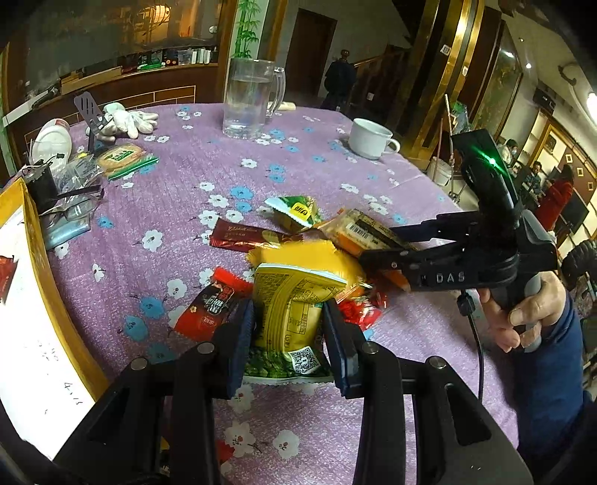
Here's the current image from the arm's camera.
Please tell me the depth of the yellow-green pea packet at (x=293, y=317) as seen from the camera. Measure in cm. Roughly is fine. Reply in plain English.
The yellow-green pea packet at (x=293, y=317) appears at a camera distance of 10 centimeters.
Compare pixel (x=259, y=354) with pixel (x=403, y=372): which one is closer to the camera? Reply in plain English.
Of the two, pixel (x=259, y=354) and pixel (x=403, y=372), the one nearest the camera is pixel (x=403, y=372).
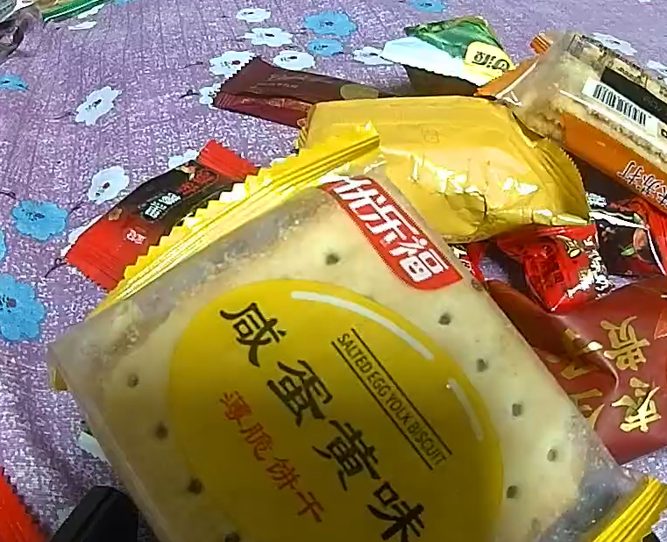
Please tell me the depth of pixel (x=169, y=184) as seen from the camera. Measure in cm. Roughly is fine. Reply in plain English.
Pixel (x=169, y=184) appears at a camera distance of 16 centimeters.
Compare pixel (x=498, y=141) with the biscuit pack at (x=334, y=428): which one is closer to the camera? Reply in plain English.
Of the two, pixel (x=498, y=141) and the biscuit pack at (x=334, y=428), the one nearest the camera is the biscuit pack at (x=334, y=428).
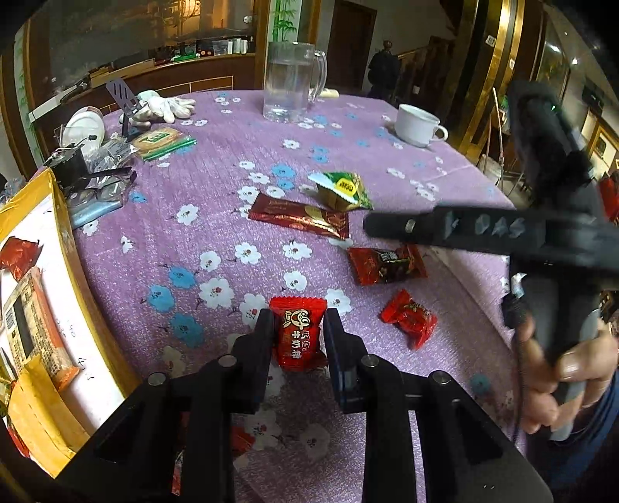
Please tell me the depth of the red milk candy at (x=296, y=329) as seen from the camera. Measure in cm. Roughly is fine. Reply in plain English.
The red milk candy at (x=296, y=329) appears at a camera distance of 11 centimeters.
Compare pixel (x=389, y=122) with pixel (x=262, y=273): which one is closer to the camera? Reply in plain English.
Of the two, pixel (x=389, y=122) and pixel (x=262, y=273), the one nearest the camera is pixel (x=262, y=273).
